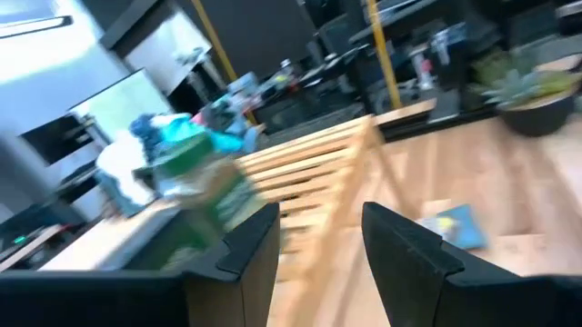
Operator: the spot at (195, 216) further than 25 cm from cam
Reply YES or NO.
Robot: NO
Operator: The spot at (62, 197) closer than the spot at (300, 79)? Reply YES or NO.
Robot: NO
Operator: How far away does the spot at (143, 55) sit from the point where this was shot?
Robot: 354.6 cm
